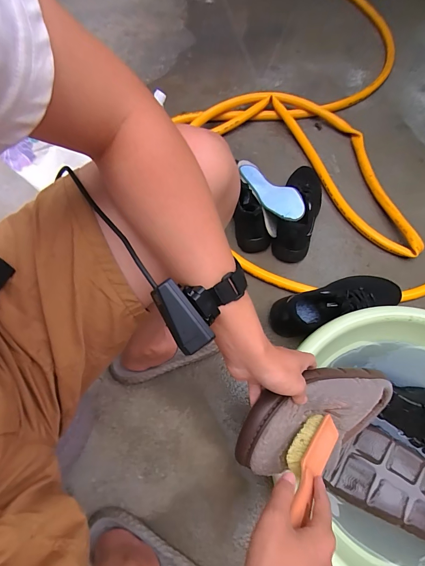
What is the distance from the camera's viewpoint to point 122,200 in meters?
0.289

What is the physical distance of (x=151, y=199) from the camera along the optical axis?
0.272m

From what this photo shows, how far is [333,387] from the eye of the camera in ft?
1.370

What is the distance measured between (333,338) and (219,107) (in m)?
0.891

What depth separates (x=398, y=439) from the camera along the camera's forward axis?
20.30 inches

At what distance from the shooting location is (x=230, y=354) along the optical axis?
1.074 ft

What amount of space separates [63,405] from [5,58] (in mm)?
365

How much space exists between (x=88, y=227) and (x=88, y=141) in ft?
0.334

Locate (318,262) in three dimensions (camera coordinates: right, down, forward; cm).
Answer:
(29.2, -5.1, 84.2)

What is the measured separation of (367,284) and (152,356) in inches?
20.83

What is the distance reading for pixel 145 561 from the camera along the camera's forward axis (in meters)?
0.479

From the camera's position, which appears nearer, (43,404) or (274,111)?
(43,404)

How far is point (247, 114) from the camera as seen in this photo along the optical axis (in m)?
1.100

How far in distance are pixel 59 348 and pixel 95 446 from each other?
41.9 cm

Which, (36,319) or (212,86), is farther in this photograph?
(212,86)

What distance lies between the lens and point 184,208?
0.278 meters

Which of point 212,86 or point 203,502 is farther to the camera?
point 212,86

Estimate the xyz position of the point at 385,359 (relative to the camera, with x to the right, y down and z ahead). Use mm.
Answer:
(348, 155, 594)

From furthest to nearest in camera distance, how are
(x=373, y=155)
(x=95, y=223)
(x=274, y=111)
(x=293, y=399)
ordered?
(x=274, y=111) > (x=373, y=155) > (x=293, y=399) > (x=95, y=223)

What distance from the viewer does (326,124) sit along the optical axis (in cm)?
109.3

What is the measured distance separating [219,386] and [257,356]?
1.421ft

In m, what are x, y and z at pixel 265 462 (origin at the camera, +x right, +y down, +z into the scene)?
(0.067, 0.227, 0.369)

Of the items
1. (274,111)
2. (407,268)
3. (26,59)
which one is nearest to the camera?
(26,59)
